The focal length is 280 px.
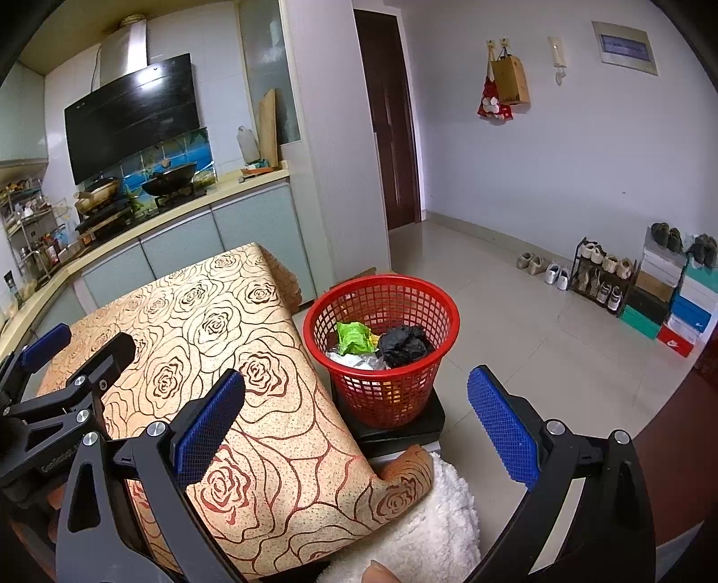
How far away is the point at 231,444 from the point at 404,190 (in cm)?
240.6

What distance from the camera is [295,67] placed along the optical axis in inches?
28.91

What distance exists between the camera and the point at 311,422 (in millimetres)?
235

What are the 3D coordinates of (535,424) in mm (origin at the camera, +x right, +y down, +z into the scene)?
(55, 40, 66)

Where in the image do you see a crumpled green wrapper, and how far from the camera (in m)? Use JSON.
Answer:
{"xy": [354, 337], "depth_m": 0.402}

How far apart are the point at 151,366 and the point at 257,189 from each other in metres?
1.01

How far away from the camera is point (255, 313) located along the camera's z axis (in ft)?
1.30

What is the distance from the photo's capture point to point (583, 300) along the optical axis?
1217 millimetres

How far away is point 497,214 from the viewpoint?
72.65 inches

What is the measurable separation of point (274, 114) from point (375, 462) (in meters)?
1.31

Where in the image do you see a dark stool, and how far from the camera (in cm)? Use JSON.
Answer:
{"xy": [405, 430], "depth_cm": 41.9}

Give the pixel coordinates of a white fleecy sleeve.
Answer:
(417, 529)

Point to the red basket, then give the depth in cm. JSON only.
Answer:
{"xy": [444, 314], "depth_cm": 37.5}

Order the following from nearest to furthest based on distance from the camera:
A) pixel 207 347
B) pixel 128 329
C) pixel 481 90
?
pixel 207 347
pixel 128 329
pixel 481 90

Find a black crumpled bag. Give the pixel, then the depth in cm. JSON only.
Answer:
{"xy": [401, 345], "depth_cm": 33.8}

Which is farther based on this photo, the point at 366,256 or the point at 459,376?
the point at 366,256

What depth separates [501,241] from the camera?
6.217ft

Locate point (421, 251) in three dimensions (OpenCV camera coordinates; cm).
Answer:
(47.0, -31.3, 198.0)

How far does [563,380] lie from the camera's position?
0.87 meters

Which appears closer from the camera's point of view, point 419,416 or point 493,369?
point 419,416

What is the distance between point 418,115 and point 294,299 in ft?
6.82

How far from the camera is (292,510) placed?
0.16m
